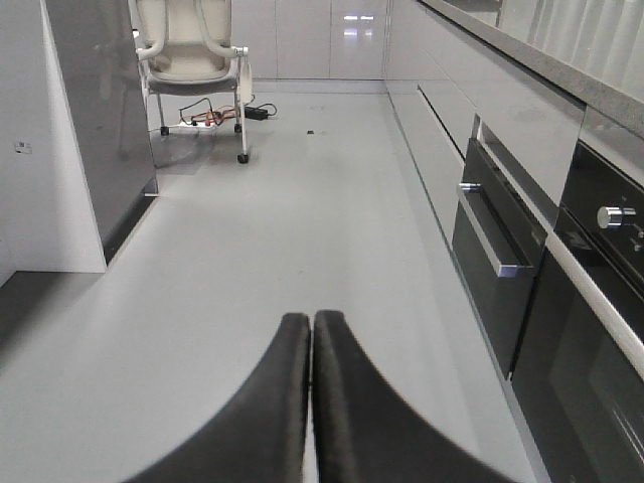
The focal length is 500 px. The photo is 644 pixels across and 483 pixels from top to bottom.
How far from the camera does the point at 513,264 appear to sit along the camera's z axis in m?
1.058

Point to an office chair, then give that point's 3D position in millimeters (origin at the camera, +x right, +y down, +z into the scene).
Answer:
[192, 45], at (-565, -837, 2395)

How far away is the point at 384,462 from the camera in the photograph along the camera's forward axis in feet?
0.202

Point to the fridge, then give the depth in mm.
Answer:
[96,121], 1660 mm

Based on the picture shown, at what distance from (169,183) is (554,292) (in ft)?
6.187

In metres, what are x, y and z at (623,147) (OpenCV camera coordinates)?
(0.427, -0.100, 0.685)

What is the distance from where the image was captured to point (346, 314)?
152.9 centimetres

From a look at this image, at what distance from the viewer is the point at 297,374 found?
0.087 metres

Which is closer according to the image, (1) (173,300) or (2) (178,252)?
(1) (173,300)

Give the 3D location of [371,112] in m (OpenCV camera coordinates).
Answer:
(0.427, -0.756, 3.477)

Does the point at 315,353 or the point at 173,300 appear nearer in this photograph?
the point at 315,353

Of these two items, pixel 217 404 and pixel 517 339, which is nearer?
pixel 517 339

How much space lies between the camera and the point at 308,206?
218.1 centimetres

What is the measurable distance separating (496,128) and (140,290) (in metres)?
1.183

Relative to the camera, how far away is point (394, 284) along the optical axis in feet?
5.471

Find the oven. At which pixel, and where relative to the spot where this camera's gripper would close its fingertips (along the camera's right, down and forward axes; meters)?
(594, 382), offset (0.439, 0.222, 0.656)

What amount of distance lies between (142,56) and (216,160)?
0.629 metres

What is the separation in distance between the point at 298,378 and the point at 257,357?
132.7 cm

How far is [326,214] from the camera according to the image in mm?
2113

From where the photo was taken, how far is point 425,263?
5.852 feet
